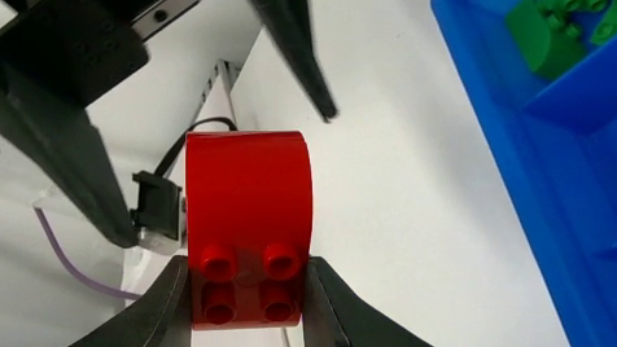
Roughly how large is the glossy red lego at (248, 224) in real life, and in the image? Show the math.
Real size ≈ 5.2 cm
Edge pixels: (247, 134), (251, 327)
Size in pixels = sqrt((251 - 247)^2 + (327 - 134)^2) = 193 px
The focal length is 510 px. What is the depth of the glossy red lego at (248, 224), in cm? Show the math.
Distance from the camera = focal length * real size / size in pixels = 510 * 5.2 / 193 = 13.7 cm
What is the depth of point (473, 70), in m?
0.260
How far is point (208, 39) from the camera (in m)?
0.855
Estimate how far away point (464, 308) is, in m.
0.341
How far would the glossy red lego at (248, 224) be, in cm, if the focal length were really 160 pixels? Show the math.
Distance from the camera = focal length * real size / size in pixels = 160 * 5.2 / 193 = 4.3 cm
